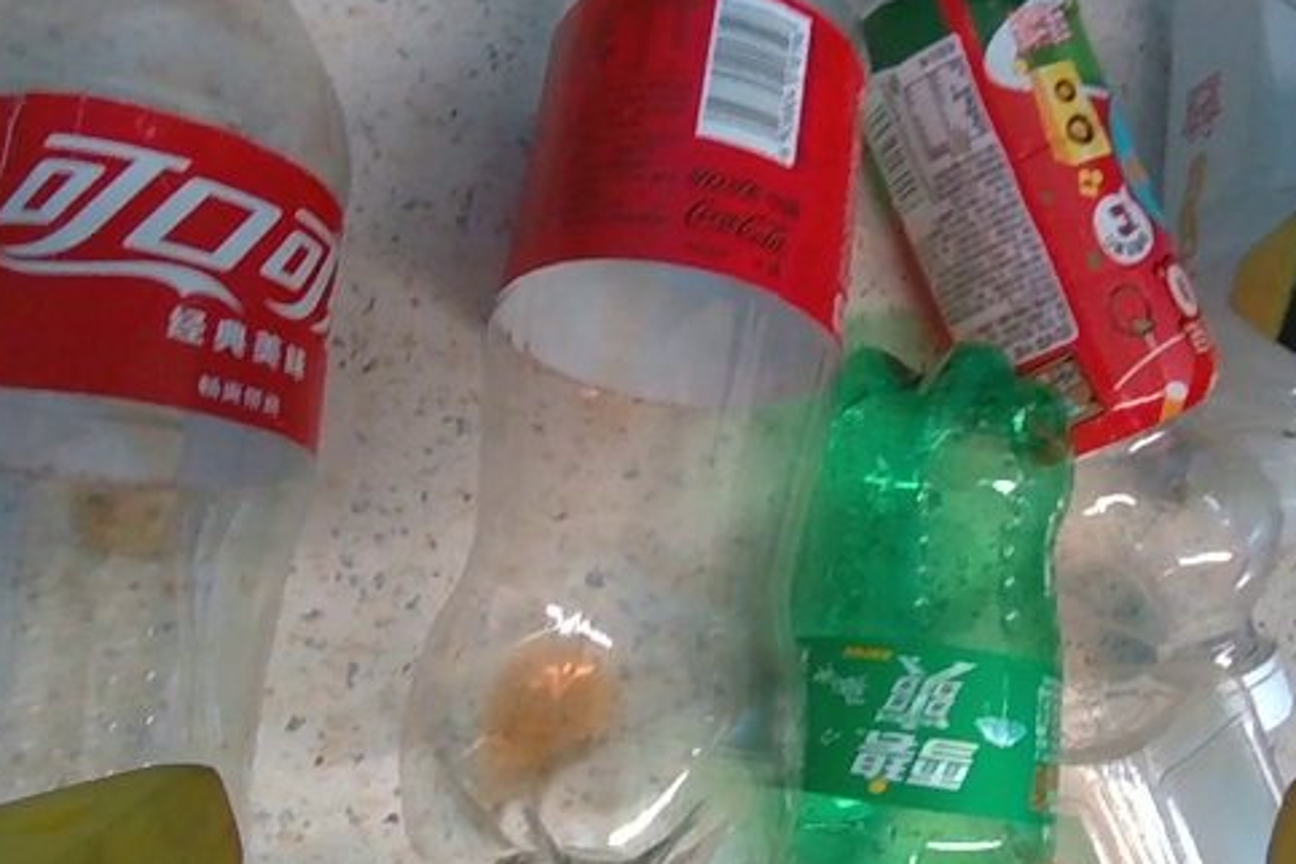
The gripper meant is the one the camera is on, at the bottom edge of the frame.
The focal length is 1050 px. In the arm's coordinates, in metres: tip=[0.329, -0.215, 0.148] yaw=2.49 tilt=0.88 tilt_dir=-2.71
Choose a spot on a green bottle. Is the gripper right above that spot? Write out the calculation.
Green bottle: pixel (924, 690)
Spot straight below the gripper: (437, 783)
Offset right in the image ≈ 0.082 m
Offset up in the image ≈ 0.018 m
Image right, in the arm's axes = (cos(yaw), sin(yaw)) = (cos(2.49), sin(2.49)) = (-0.795, 0.606)
Image up, in the arm's axes = (-sin(yaw), cos(yaw)) = (-0.606, -0.795)
Move = offset right × image right + offset up × image up = 0.082 × (-0.795, 0.606) + 0.018 × (-0.606, -0.795) = (-0.076, 0.035) m
Goal = tip + move = (0.329, -0.215) + (-0.076, 0.035) = (0.253, -0.180) m
Length of the move = √((-0.076)² + 0.035²) = 0.084 m
Lined up (within 0.02 m)? 0.084 ≥ 0.02, so no
